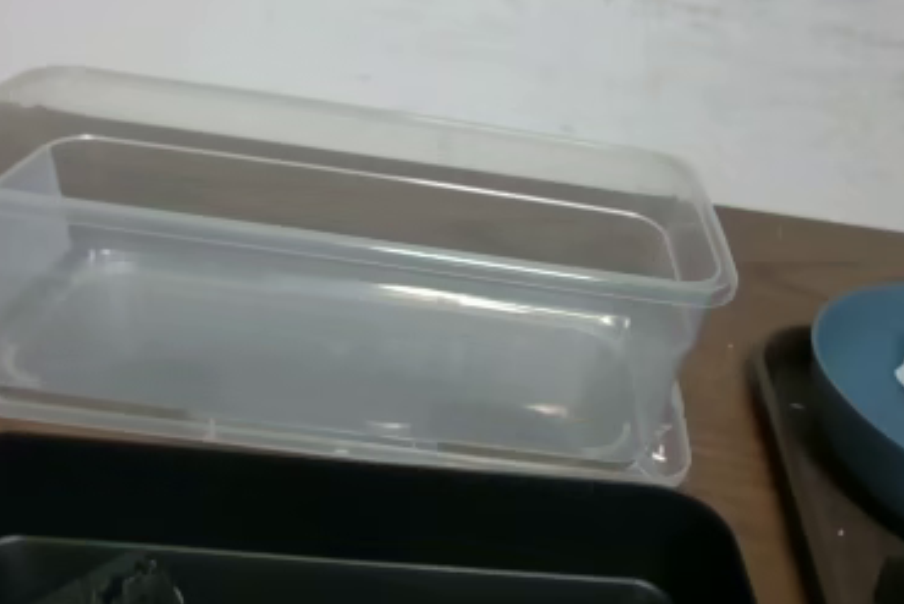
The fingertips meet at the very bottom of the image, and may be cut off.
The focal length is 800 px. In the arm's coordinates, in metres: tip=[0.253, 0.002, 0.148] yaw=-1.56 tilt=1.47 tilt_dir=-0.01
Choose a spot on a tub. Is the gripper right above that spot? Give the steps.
Tub: at (321, 260)
Going straight down, the gripper lands: below the image
Error right in the image ~ -0.061 m
Error up in the image ~ 0.189 m
Image right, in the arm's axes = (cos(yaw), sin(yaw)) = (cos(-1.56), sin(-1.56)) = (0.011, -1.000)
Image up, in the arm's axes = (-sin(yaw), cos(yaw)) = (1.000, 0.011)
Move = error right * image right + error up * image up = -0.061 * (0.011, -1.000) + 0.189 * (1.000, 0.011) = (0.188, 0.063) m
Goal = tip + move = (0.253, 0.002) + (0.188, 0.063) = (0.441, 0.065) m
Distance to move = sqrt(0.188**2 + 0.063**2) = 0.198 m
Lined up (within 0.02 m)? 0.198 >= 0.02, so no
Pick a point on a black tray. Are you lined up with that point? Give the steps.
Black tray: at (296, 602)
Going straight down, the gripper lands: below the image
Error right in the image ~ -0.051 m
Error up in the image ~ 0.114 m
Image right, in the arm's axes = (cos(yaw), sin(yaw)) = (cos(-1.56), sin(-1.56)) = (0.011, -1.000)
Image up, in the arm's axes = (-sin(yaw), cos(yaw)) = (1.000, 0.011)
Move = error right * image right + error up * image up = -0.051 * (0.011, -1.000) + 0.114 * (1.000, 0.011) = (0.113, 0.052) m
Goal = tip + move = (0.253, 0.002) + (0.113, 0.052) = (0.366, 0.054) m
Distance to move = sqrt(0.113**2 + 0.052**2) = 0.124 m
Lined up (within 0.02 m)? 0.124 >= 0.02, so no
